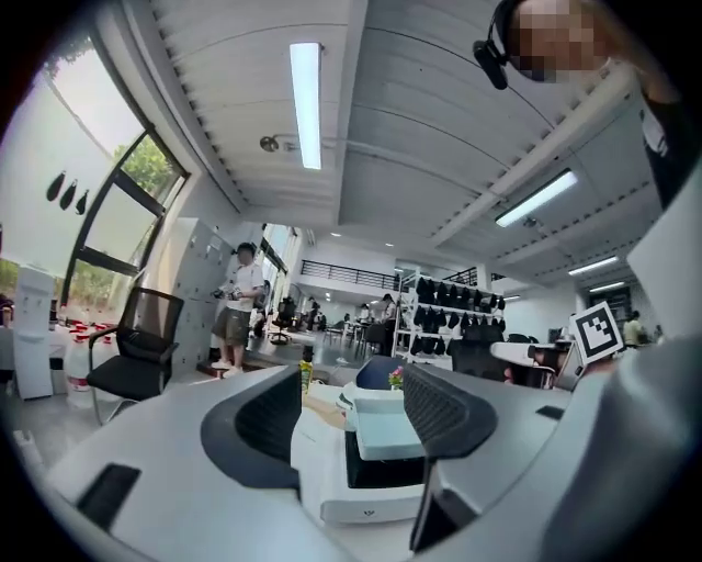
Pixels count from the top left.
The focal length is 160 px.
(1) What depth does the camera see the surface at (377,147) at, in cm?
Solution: 135.5 centimeters
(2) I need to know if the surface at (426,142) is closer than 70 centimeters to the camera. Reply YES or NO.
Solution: NO
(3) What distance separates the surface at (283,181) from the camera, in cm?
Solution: 223.5 centimeters
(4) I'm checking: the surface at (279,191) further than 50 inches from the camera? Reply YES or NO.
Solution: YES
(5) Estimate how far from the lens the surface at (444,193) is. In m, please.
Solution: 2.034 meters
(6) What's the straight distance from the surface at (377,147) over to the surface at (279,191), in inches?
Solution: 74.0 inches
